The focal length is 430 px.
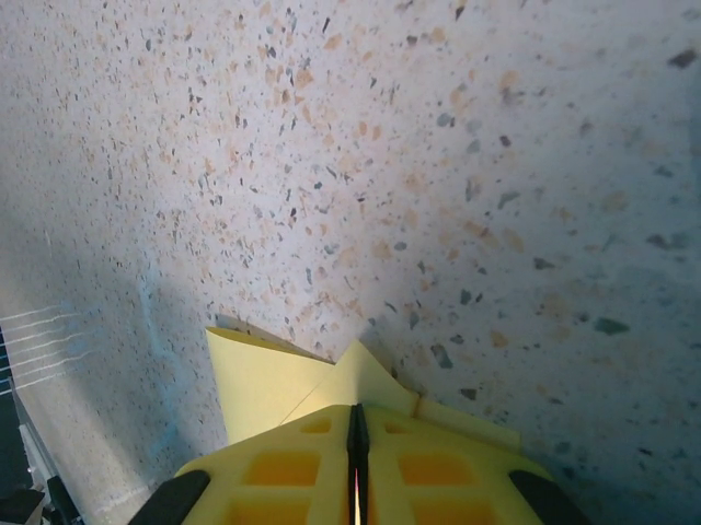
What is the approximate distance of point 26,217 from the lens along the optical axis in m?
0.296

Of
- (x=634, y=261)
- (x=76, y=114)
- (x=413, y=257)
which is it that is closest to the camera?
(x=634, y=261)

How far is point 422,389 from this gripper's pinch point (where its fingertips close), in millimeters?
20

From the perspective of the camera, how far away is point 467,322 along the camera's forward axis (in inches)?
2.82

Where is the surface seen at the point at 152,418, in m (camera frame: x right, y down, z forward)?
(-0.093, 0.071, 0.198)

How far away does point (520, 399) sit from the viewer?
2.67 inches

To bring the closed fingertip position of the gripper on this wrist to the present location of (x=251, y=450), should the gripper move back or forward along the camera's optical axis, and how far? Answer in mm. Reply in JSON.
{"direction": "back", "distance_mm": 25}

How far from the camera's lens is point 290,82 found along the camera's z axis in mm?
88

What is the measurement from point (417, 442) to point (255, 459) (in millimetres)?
26

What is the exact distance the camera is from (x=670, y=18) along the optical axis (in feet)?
0.151

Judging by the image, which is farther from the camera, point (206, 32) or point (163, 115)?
point (163, 115)

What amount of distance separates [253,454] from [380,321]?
3.3cm

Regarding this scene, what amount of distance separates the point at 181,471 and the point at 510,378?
52 mm

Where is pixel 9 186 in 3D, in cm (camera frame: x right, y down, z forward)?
(-25.2, -5.9, 31.2)

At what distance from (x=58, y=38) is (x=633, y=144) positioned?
0.707ft

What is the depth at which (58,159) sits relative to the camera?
21.3cm

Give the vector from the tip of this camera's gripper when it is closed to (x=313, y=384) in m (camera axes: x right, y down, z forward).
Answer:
(-0.011, -0.006, 0.011)

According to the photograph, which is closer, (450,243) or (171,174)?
(450,243)

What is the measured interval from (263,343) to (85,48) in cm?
13.4

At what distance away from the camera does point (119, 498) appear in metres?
0.282

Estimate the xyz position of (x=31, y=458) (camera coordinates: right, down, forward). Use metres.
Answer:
(-0.449, 0.269, 0.594)

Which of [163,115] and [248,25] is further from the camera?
[163,115]

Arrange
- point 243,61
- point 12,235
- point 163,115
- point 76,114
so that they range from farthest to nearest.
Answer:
point 12,235
point 76,114
point 163,115
point 243,61

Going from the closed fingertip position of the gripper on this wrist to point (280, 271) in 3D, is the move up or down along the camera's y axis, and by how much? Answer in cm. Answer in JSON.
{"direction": "up", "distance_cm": 3.3}

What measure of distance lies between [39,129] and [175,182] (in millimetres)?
152

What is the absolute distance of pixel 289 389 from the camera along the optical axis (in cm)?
11.1

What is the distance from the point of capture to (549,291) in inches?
2.41
